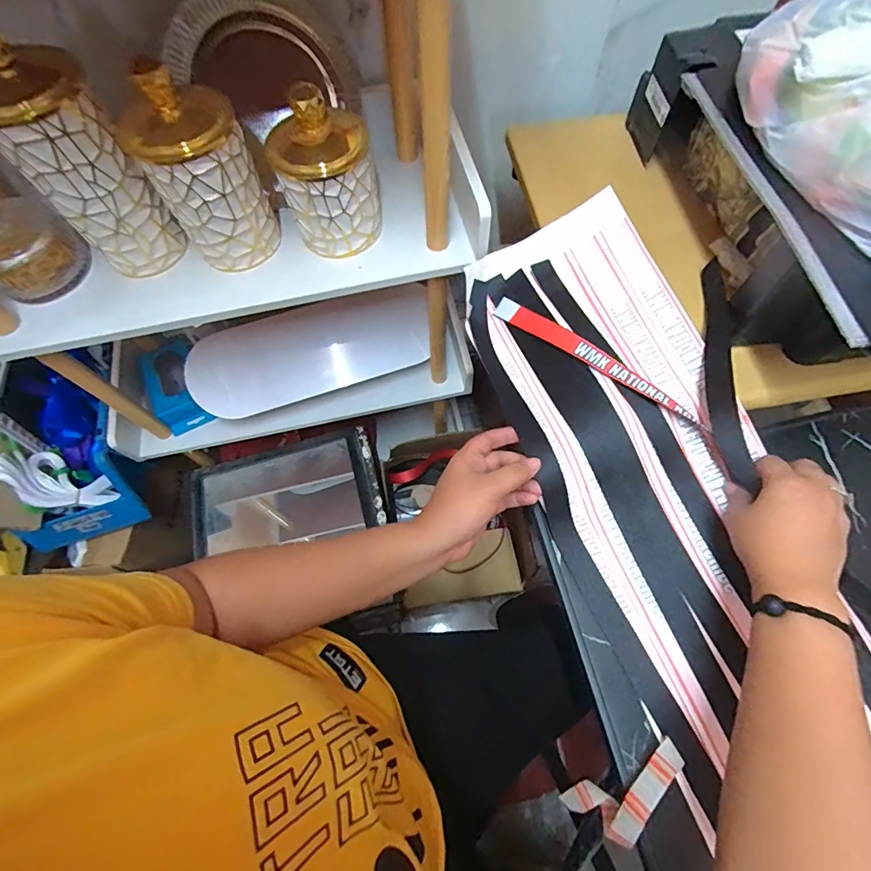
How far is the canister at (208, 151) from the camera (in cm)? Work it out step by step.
Edges: (131, 62), (271, 256)
Physical size ≈ 25.2 cm
Size in the image = √((271 - 131)² + (256 - 62)²) = 239 px
Focal length ≈ 460 px
Distance = focal length × physical size / size in the image = 460 × 25.2 / 239 = 48.5 cm
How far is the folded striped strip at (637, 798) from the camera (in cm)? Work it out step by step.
Edges: (569, 811), (672, 742)
Physical size ≈ 9.6 cm
Size in the image = √((672 - 569)² + (811 - 742)²) = 124 px
Distance = focal length × physical size / size in the image = 460 × 9.6 / 124 = 35.6 cm
